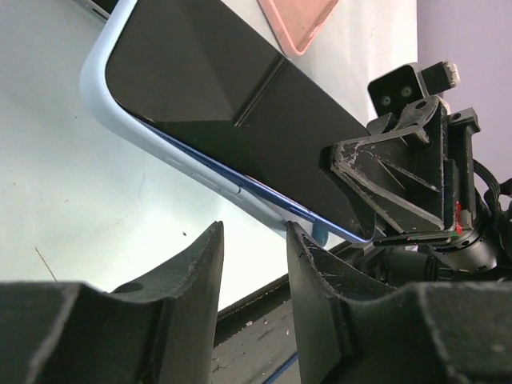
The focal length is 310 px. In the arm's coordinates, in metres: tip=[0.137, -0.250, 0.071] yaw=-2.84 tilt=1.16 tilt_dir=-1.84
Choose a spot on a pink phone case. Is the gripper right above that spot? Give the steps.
Pink phone case: at (296, 20)
Going straight down, the gripper lands at: (173, 224)
Gap right in the image ≈ 0.127 m
Gap up in the image ≈ 0.176 m
Image right, in the arm's axes = (cos(yaw), sin(yaw)) = (cos(-2.84), sin(-2.84)) = (-0.955, -0.297)
Image up, in the arm's axes = (-sin(yaw), cos(yaw)) = (0.297, -0.955)
Move = gap right · image right + gap up · image up = 0.127 · (-0.955, -0.297) + 0.176 · (0.297, -0.955) = (-0.069, -0.206) m
New position = tip + move = (0.137, -0.250) + (-0.069, -0.206) = (0.068, -0.456) m
Length of the move = √((-0.069)² + (-0.206)²) = 0.217 m
Lined up (within 0.02 m)? 0.217 ≥ 0.02, so no
